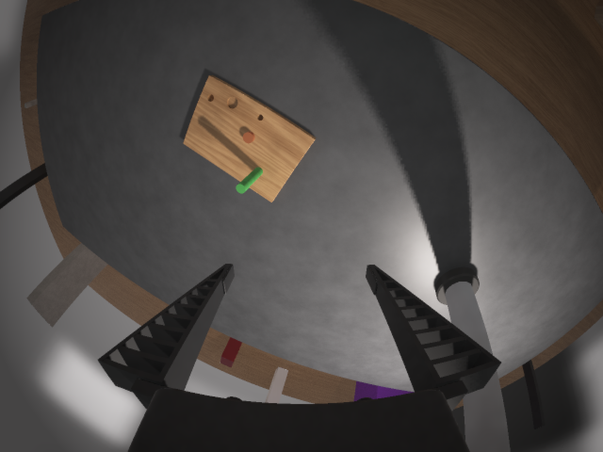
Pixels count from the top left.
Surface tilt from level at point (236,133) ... 0 deg
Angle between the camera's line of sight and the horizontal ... 54 deg
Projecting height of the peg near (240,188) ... 6 cm
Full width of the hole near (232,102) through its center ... 2 cm
